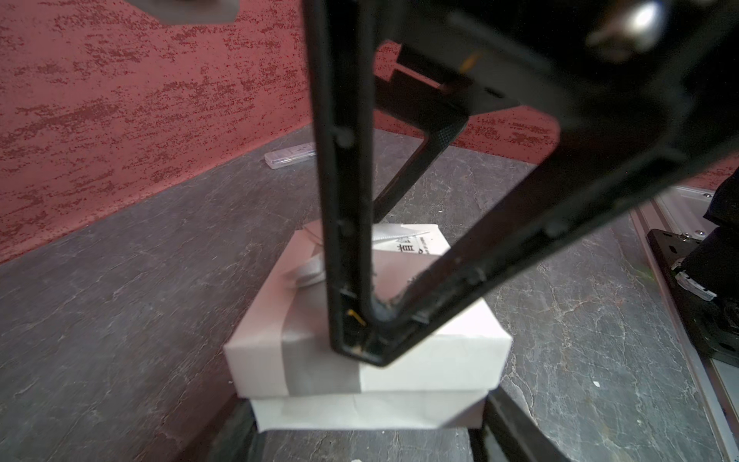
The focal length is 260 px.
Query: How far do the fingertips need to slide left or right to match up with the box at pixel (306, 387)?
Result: 1.6 centimeters to the left
